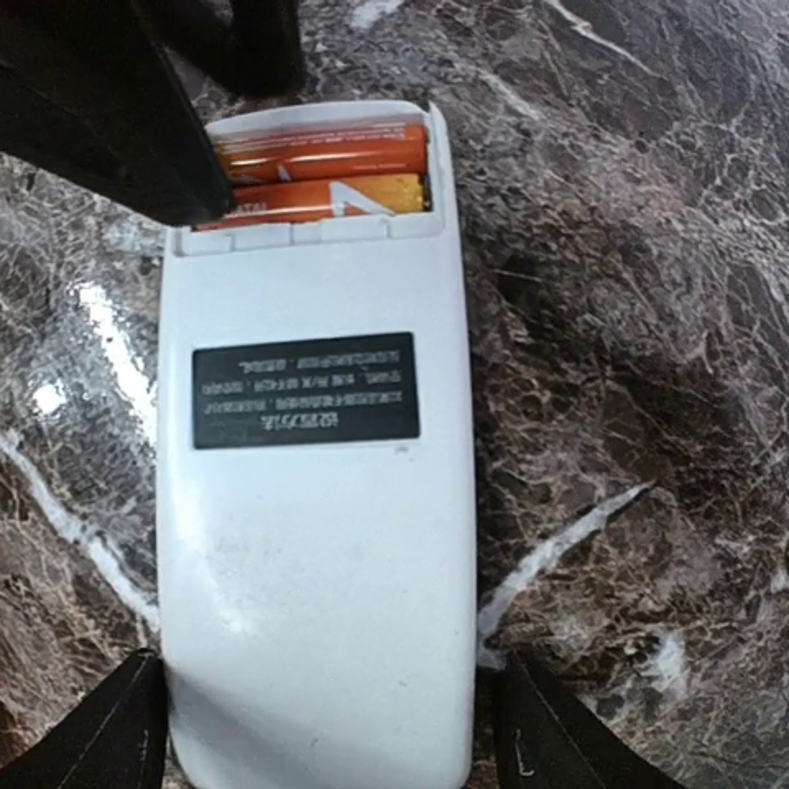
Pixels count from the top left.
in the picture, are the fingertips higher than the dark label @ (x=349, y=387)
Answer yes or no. No.
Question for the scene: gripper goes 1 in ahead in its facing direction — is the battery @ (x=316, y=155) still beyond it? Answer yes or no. yes
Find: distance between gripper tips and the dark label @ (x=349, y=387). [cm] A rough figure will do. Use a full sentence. Measured from the fingertips, the dark label @ (x=349, y=387) is 5 cm away.
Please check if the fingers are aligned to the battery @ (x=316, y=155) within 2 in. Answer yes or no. no
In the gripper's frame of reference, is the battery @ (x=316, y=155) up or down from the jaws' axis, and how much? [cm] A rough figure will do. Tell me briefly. It's 9 cm up.
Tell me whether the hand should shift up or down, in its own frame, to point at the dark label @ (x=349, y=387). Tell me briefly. Shift up.
